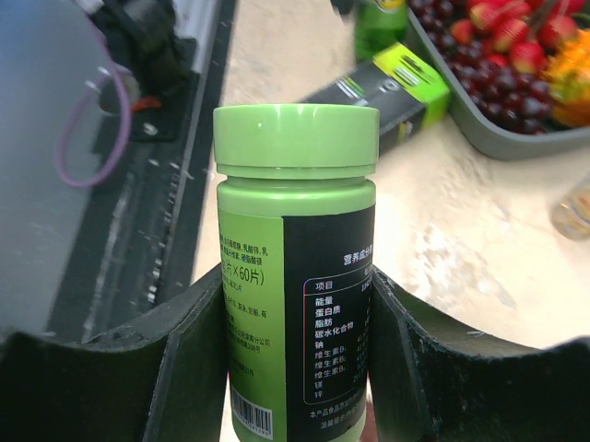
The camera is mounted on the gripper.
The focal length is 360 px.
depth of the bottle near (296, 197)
9.0 cm
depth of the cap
8.7 cm
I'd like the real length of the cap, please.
4.5 cm
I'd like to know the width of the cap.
1.7 cm
